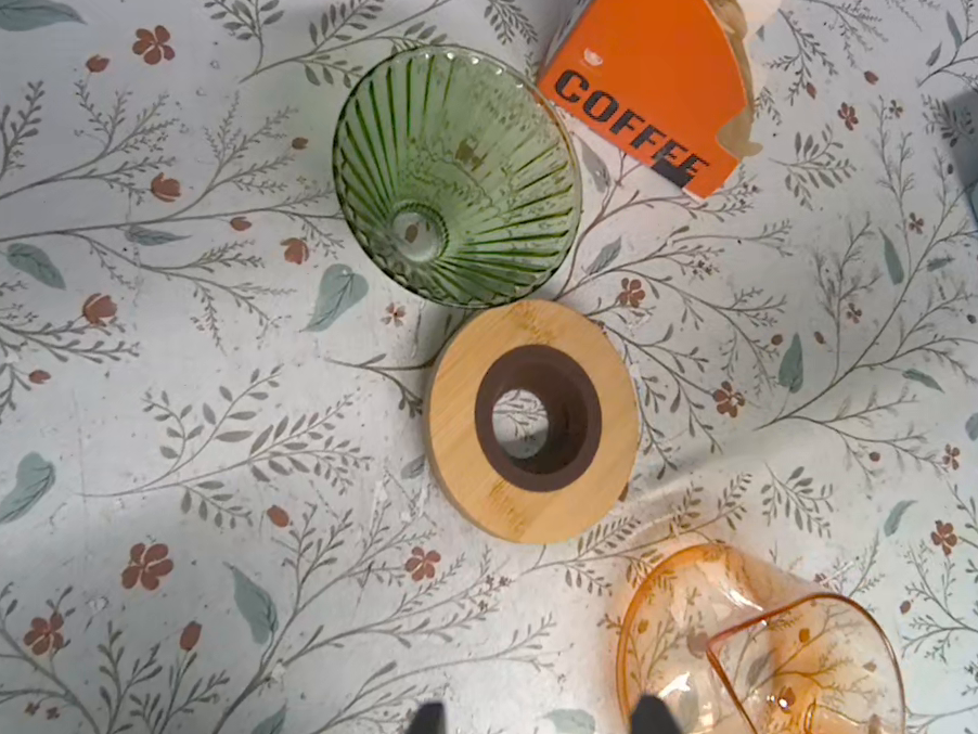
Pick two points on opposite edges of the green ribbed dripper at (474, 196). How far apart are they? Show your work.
Real span ≈ 9.6 cm
Edges: (359, 80), (551, 273)
Apparent span = √((551 - 359)² + (273 - 80)²) = 272 px
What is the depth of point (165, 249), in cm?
29.8
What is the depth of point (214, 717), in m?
0.272
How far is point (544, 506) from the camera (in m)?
0.313
